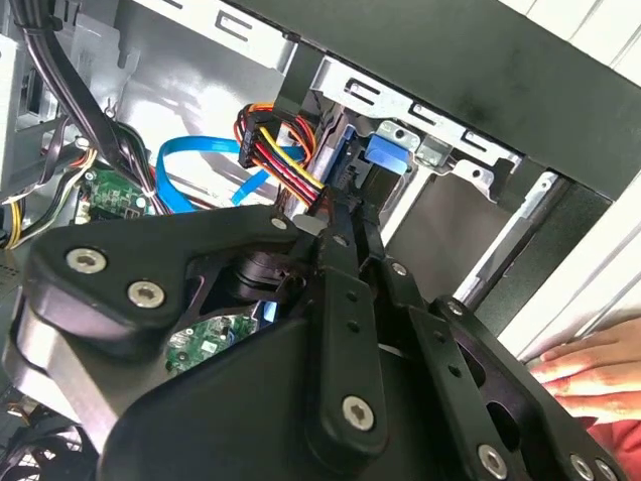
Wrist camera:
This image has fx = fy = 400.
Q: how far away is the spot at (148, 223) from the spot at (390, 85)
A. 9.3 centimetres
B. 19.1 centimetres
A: A
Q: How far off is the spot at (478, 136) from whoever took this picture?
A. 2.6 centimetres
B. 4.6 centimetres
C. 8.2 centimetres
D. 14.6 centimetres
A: D
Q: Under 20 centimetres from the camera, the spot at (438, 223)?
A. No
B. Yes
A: A
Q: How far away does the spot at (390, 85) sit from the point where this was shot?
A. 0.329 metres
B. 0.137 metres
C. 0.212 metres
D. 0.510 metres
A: B
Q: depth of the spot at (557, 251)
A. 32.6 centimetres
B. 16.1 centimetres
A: B
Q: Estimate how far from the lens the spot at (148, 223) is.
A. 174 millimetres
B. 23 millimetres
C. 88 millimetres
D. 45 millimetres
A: C
